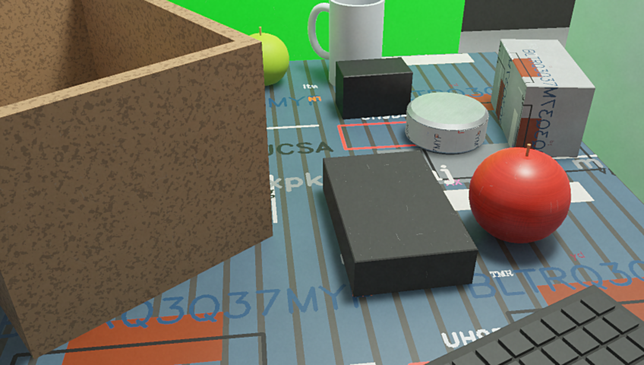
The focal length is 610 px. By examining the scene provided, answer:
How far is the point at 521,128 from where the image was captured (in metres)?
0.61

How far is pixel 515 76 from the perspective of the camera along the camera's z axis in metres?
0.63

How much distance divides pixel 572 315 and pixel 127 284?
0.31m

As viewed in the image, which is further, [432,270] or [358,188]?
[358,188]

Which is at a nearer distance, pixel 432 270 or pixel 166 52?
pixel 432 270

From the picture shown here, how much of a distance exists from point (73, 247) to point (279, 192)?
0.719ft

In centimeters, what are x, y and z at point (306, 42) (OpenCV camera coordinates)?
(-2.6, -23.6, 103.1)

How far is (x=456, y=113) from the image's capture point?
63.1 centimetres

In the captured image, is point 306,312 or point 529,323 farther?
point 306,312

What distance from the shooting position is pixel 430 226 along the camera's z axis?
1.539 feet

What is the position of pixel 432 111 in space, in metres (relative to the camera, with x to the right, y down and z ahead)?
(0.115, -0.074, 0.635)

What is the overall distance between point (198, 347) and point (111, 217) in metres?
0.10

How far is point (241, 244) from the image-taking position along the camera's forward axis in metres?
0.49

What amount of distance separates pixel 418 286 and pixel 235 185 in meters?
0.16

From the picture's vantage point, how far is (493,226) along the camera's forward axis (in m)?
0.48

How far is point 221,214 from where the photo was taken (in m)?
0.47

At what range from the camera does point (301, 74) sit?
806 mm
